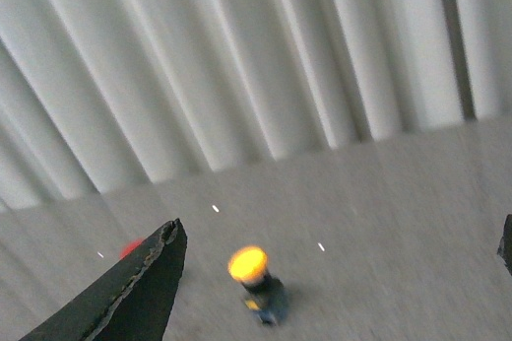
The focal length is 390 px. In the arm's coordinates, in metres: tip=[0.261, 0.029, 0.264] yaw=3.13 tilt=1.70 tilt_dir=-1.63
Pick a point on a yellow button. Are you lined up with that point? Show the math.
Yellow button: pixel (247, 264)
Spot straight below the gripper: below the image
Offset right in the image ≈ -0.119 m
Offset up in the image ≈ 0.221 m
Image right, in the arm's axes = (cos(yaw), sin(yaw)) = (cos(3.13), sin(3.13)) = (-1.000, 0.012)
Image up, in the arm's axes = (-sin(yaw), cos(yaw)) = (-0.012, -1.000)
Move = offset right × image right + offset up × image up = -0.119 × (-1.000, 0.012) + 0.221 × (-0.012, -1.000) = (0.116, -0.222) m
New position = tip + move = (0.261, 0.029) + (0.116, -0.222) = (0.377, -0.193) m
Distance to move = √(0.116² + (-0.222)²) = 0.250 m
Lined up (within 0.02 m)? 0.250 ≥ 0.02, so no
